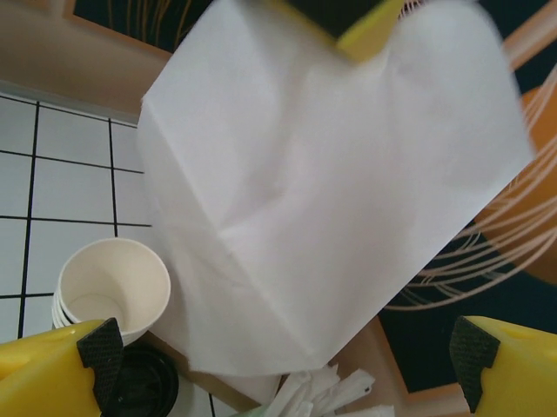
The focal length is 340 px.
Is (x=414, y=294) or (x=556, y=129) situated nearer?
(x=556, y=129)

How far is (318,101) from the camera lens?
0.173 meters

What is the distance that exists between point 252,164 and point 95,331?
0.384 feet

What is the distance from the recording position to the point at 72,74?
0.562 meters

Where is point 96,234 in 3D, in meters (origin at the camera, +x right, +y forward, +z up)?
(-0.245, 0.459, -0.030)

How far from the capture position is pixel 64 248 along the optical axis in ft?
1.398

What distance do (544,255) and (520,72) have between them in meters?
0.219

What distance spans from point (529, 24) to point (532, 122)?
0.120m

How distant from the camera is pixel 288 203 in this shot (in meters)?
0.186

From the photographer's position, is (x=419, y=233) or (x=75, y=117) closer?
(x=419, y=233)

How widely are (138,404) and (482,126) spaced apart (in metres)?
0.407

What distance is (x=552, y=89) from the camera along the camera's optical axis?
1.258 feet

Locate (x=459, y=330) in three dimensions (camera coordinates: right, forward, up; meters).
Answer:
(0.048, 0.089, -0.031)

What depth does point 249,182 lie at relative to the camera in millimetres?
184

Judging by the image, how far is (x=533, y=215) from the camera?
0.386 m

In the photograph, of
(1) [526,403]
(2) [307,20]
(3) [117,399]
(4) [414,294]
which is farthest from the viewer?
(4) [414,294]

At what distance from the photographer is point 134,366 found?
382 millimetres
